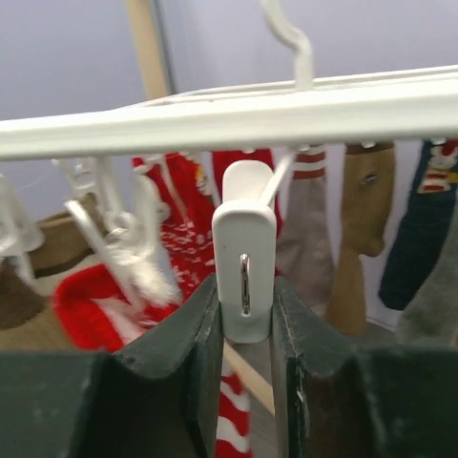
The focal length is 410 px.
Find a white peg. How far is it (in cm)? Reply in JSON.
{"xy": [245, 238], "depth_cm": 10.5}
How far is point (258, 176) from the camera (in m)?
0.118
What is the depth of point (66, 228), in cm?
31.3
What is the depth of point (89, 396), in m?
0.039
